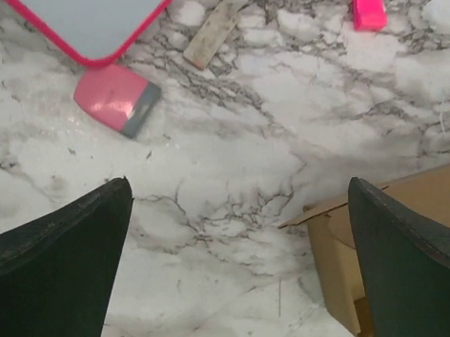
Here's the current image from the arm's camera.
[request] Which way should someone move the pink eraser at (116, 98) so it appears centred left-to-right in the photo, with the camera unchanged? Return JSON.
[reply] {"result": "right"}
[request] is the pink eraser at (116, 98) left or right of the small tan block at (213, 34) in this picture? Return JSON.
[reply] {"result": "left"}
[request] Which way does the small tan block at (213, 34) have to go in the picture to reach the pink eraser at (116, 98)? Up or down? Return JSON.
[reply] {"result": "down"}
